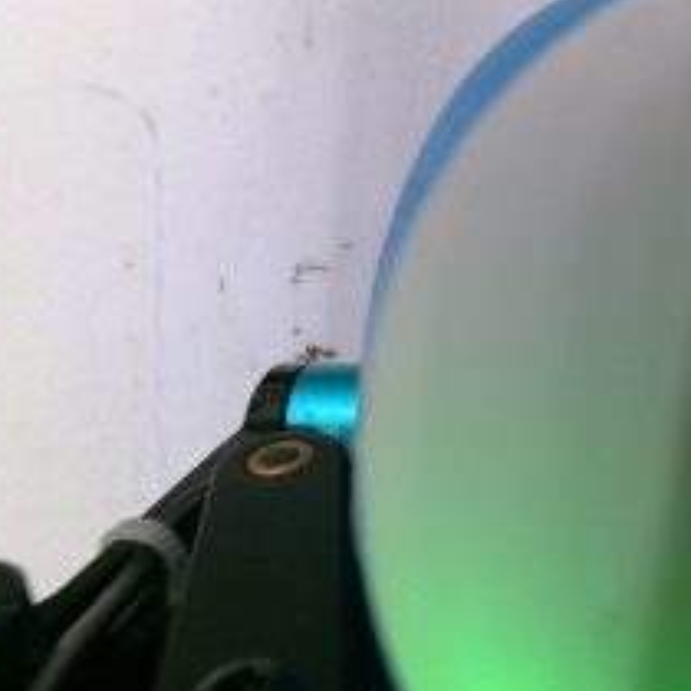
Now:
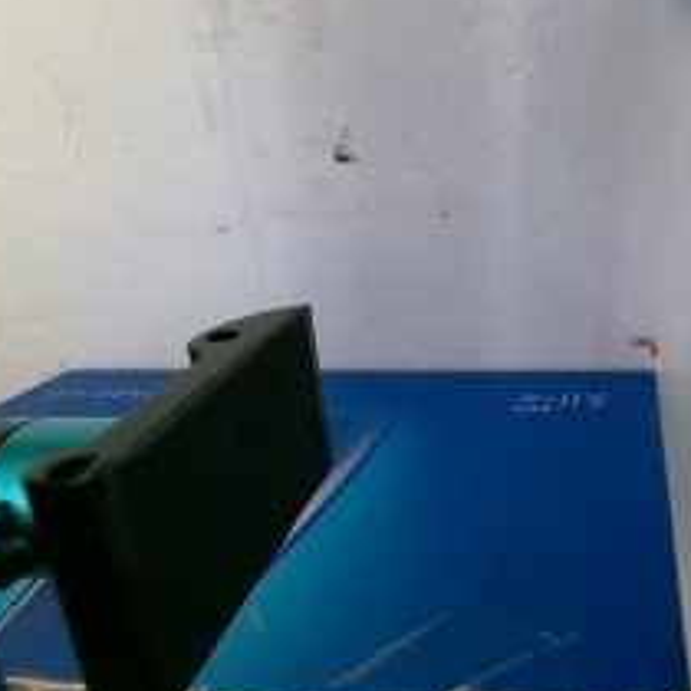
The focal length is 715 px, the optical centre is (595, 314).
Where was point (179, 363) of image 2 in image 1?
out of view
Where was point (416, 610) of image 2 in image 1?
out of view
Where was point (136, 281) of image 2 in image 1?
out of view
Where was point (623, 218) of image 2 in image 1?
out of view
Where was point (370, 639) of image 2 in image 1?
out of view
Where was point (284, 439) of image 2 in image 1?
on the gripper
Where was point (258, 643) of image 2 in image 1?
out of view
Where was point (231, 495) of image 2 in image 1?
on the gripper
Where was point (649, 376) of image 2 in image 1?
out of view
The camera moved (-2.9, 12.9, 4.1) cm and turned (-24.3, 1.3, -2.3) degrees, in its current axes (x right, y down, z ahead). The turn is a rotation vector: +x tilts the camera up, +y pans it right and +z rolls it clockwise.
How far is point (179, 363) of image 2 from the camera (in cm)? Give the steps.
In image 1: out of view, so can't triangulate
Estimated depth ~ 29.0 cm
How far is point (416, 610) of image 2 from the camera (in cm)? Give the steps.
In image 1: out of view, so can't triangulate
Estimated depth ~ 15.8 cm
